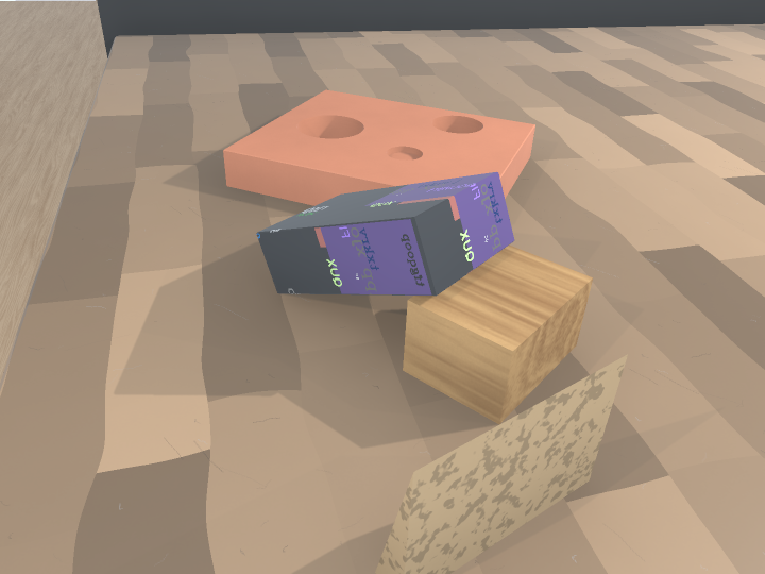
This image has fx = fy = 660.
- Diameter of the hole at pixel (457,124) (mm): 32
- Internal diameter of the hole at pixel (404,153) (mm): 20
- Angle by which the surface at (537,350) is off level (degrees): 90
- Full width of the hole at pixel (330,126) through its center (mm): 41
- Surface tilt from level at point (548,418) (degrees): 90
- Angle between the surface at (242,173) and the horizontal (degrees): 90
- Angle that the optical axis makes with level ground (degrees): 33
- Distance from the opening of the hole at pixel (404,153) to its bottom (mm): 4
